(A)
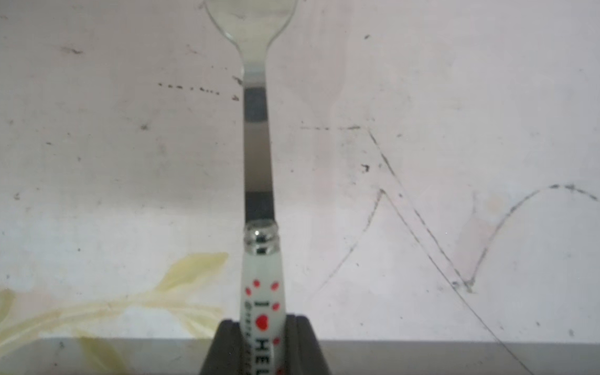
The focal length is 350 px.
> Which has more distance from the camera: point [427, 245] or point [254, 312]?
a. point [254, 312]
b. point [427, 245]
b.
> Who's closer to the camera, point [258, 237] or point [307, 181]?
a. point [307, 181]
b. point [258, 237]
b.
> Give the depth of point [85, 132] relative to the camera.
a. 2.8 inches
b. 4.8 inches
b.
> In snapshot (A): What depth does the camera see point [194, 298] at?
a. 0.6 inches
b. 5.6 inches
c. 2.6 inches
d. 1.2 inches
b.
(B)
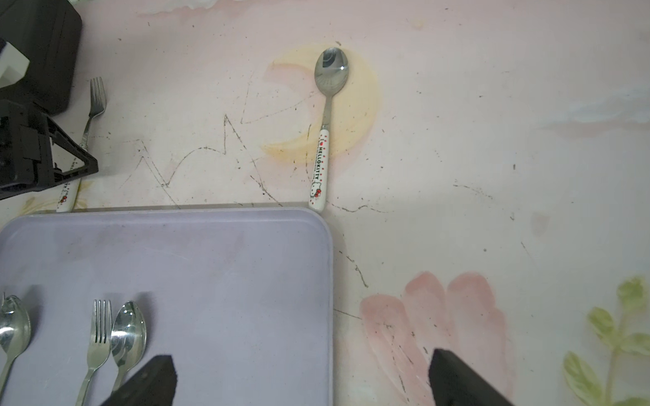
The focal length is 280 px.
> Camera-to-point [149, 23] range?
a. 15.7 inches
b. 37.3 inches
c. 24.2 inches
a.
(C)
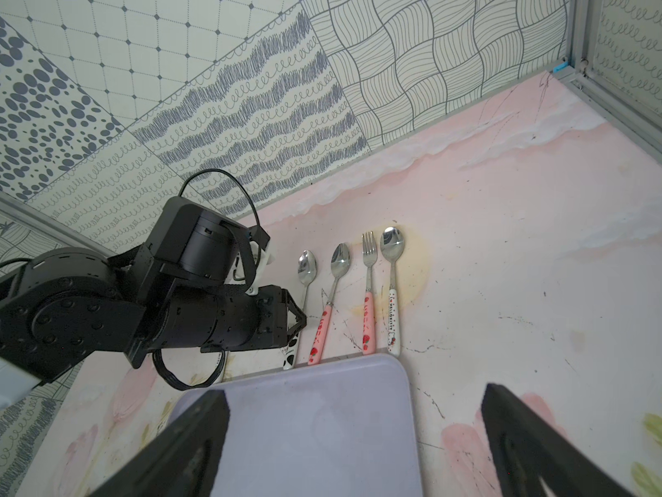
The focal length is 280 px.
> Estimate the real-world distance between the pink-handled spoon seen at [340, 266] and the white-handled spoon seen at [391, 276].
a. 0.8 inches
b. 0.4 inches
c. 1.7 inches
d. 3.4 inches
d.
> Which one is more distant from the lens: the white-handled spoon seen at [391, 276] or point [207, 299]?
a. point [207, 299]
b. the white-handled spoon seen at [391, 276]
b.
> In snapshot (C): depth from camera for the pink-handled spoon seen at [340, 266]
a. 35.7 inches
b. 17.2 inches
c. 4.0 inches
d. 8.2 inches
b.
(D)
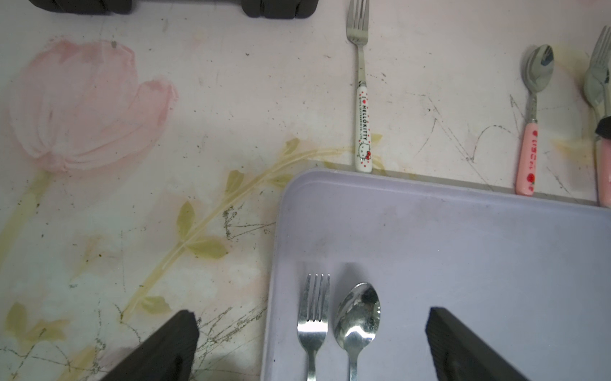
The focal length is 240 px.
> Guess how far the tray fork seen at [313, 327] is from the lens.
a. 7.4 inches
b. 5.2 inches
a.
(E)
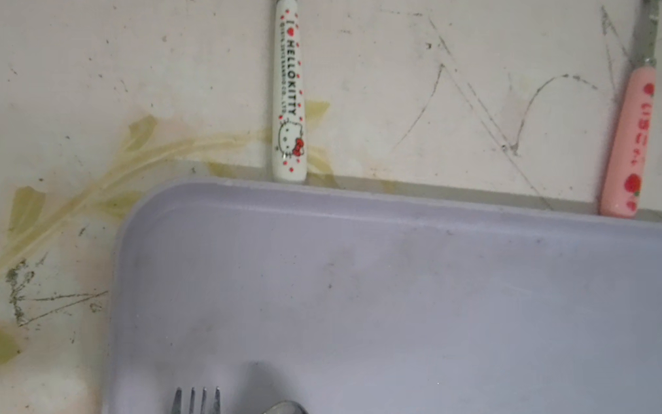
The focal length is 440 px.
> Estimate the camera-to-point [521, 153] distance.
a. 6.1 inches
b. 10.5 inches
b.
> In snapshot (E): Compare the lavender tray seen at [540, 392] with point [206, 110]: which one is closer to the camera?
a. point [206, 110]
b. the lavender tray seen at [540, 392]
a.
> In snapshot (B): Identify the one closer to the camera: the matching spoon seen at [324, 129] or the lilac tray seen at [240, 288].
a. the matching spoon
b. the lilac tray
b.
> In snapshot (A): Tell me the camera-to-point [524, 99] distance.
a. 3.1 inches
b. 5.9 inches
b.
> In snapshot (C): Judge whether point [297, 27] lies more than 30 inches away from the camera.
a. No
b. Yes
a.
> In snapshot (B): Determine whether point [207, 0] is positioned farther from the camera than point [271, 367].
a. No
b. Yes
b.
